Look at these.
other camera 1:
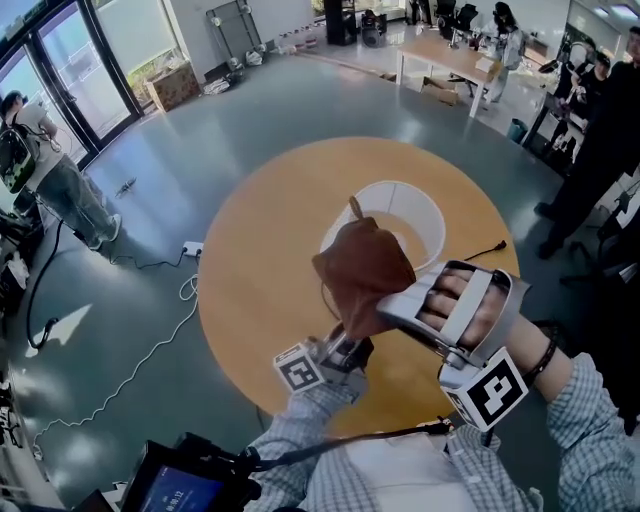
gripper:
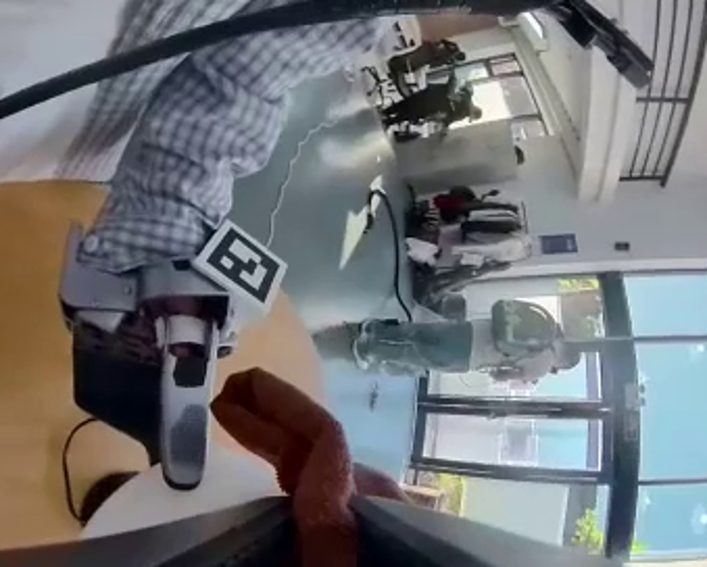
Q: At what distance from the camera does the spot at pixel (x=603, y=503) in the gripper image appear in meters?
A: roughly 2.39m
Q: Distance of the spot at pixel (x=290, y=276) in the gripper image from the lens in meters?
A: roughly 1.97m
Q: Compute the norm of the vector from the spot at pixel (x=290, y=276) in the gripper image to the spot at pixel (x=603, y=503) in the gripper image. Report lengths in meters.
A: roughly 3.92m
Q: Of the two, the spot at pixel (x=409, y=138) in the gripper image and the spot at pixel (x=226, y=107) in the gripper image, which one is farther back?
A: the spot at pixel (x=409, y=138) in the gripper image
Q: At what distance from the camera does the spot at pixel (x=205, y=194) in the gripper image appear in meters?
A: roughly 0.23m
